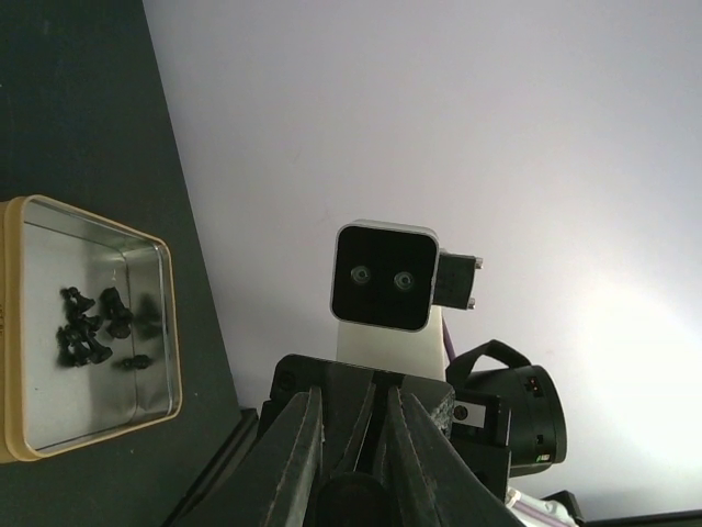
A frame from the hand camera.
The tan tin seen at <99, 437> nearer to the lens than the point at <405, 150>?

Yep.

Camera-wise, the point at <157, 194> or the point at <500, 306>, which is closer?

The point at <157, 194>.

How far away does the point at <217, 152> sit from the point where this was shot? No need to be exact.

69 centimeters.

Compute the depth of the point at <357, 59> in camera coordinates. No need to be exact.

66 centimeters.

